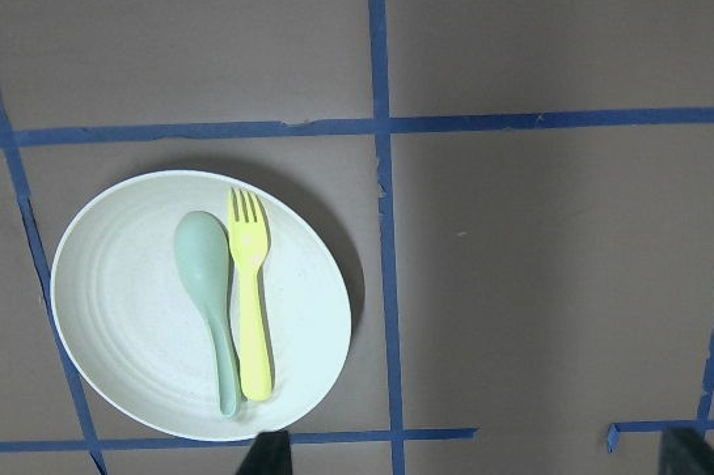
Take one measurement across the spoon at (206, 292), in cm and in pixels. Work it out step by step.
True size: about 15.0 cm
Edge pixels: (195, 211), (225, 417)
Size in pixels = sqrt((225 - 195)^2 + (417 - 211)^2) = 208 px
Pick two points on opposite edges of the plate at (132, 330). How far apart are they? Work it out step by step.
True size: about 19.4 cm
Edge pixels: (53, 305), (349, 305)
Size in pixels = 349 - 53 = 296 px
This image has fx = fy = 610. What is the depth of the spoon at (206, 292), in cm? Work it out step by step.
Depth = focal length * true size / size in pixels = 610 * 15.0 / 208 = 44.0 cm
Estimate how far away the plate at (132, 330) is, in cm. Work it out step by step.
Depth = focal length * true size / size in pixels = 610 * 19.4 / 296 = 40.0 cm
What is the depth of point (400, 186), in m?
0.404
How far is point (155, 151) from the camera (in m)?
0.393
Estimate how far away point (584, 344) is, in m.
0.451
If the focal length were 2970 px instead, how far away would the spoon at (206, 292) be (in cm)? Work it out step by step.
Depth = focal length * true size / size in pixels = 2970 * 15.0 / 208 = 214.2 cm
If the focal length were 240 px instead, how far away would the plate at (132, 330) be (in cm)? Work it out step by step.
Depth = focal length * true size / size in pixels = 240 * 19.4 / 296 = 15.7 cm
